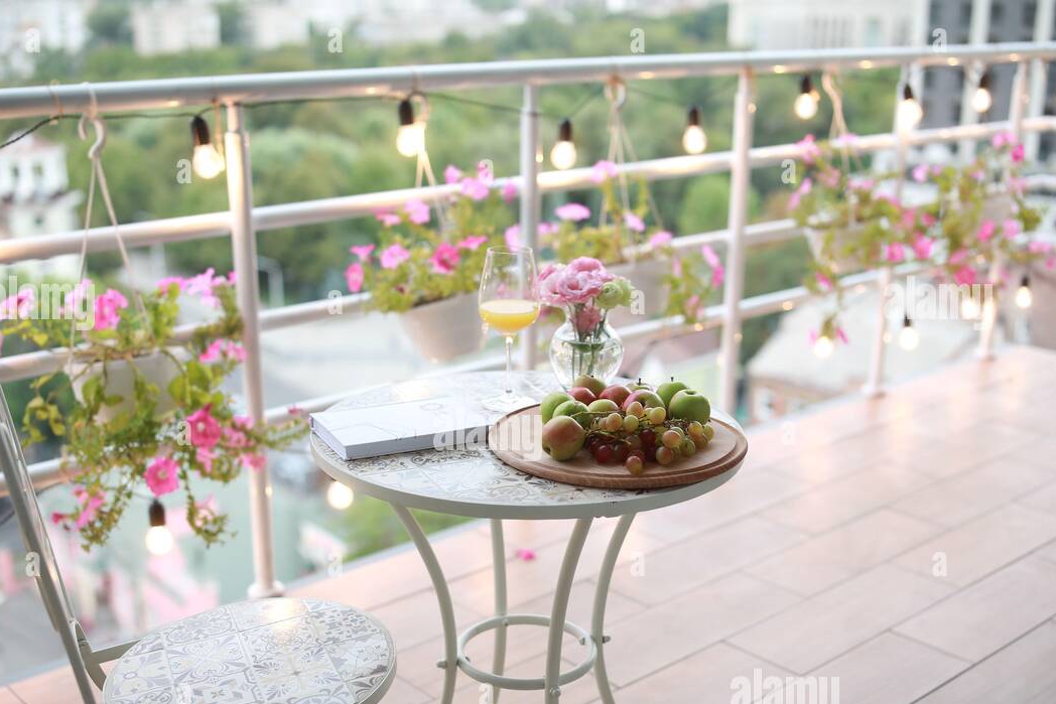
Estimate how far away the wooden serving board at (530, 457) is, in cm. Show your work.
Endpoints: (487, 442), (744, 457)
Real size ≈ 38.4 cm
Size in the image = √((744 − 487)² + (457 − 442)²) = 257 px
Focal length ≈ 1180 px
Depth = focal length × real size ÷ size in the image = 1180 × 38.4 ÷ 257 = 176.3 cm
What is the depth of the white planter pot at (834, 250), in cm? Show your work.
Endpoints: (807, 246), (859, 246)
Real size ≈ 17.4 cm
Size in the image = 859 − 807 = 52 px
Depth = focal length × real size ÷ size in the image = 1180 × 17.4 ÷ 52 = 394.8 cm
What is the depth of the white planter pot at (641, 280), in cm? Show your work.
Endpoints: (638, 260), (638, 321)
Real size ≈ 17.7 cm
Size in the image = 321 − 260 = 61 px
Depth = focal length × real size ÷ size in the image = 1180 × 17.7 ÷ 61 = 342.4 cm
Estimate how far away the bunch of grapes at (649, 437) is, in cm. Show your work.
Endpoints: (589, 411), (711, 440)
Real size ≈ 18.6 cm
Size in the image = √((711 − 589)² + (440 − 411)²) = 125 px
Depth = focal length × real size ÷ size in the image = 1180 × 18.6 ÷ 125 = 175.6 cm
